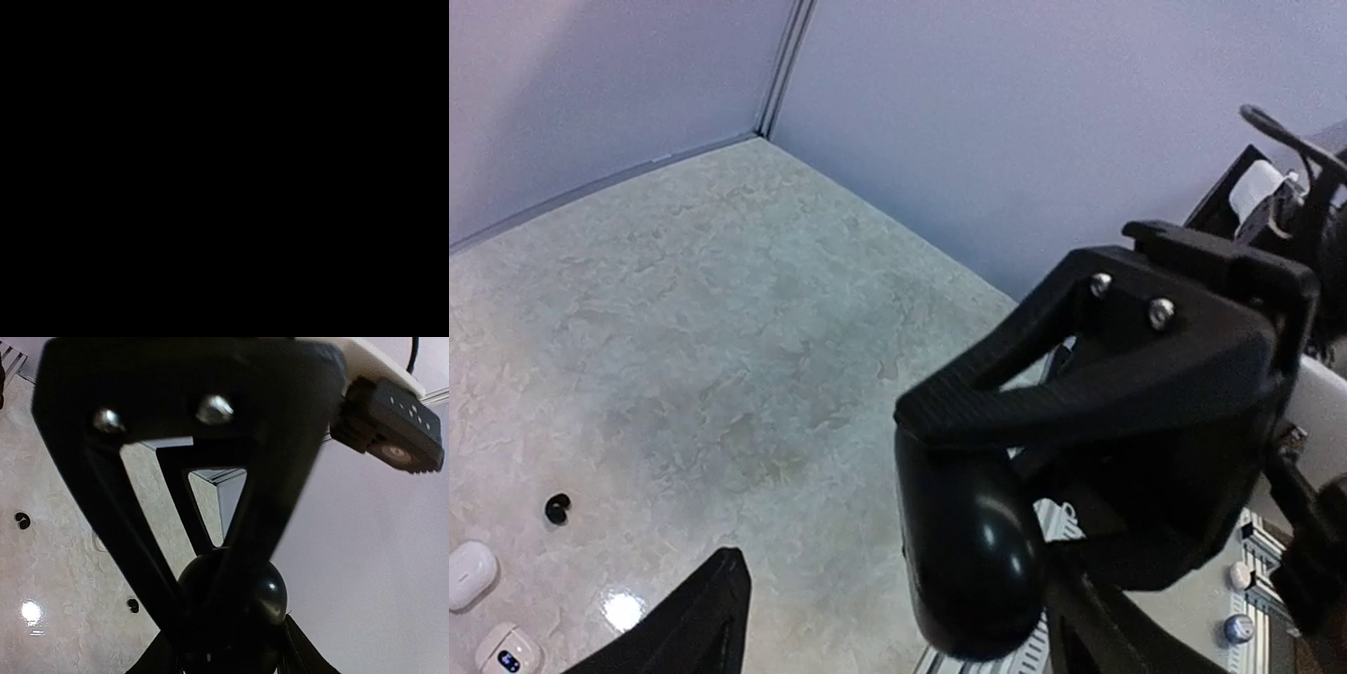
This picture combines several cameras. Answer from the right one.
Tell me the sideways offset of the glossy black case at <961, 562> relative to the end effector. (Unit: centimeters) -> right: 1.3 centimeters
